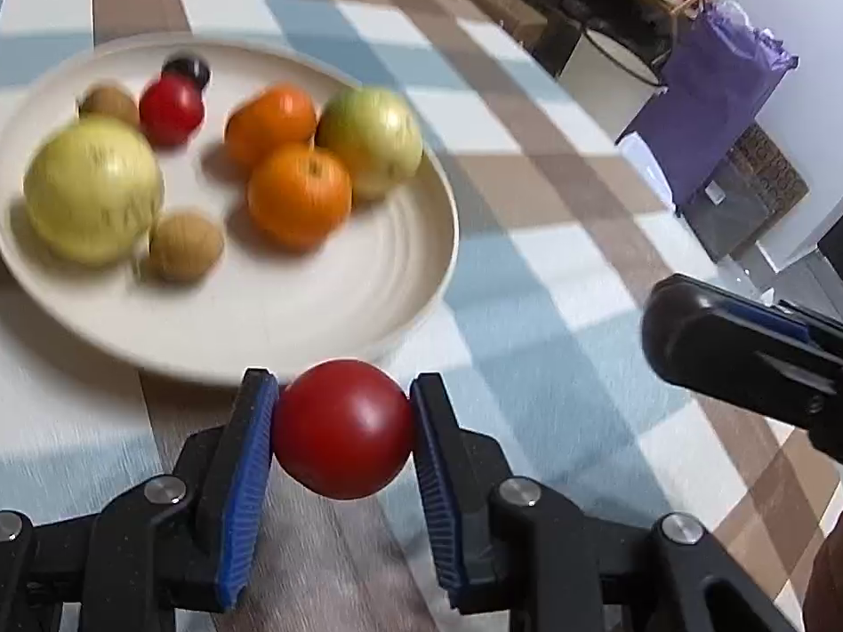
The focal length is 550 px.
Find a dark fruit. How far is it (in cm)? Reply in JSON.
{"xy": [188, 71], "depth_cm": 26.3}
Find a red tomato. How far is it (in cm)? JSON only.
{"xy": [343, 428], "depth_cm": 10.8}
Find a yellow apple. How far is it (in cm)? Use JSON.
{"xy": [92, 191], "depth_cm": 17.4}
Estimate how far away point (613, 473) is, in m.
0.215
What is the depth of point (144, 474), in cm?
16.0
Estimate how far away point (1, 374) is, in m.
0.163
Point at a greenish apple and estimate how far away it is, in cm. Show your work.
Position in the image: (371, 140)
Endpoints: (341, 92), (403, 183)
Size in the image = √((403 − 341)² + (183 − 92)²) = 110 px
Actual size ≈ 5.2 cm
Distance from the camera = focal length × actual size ÷ size in the image = 550 × 5.2 ÷ 110 = 26.0 cm
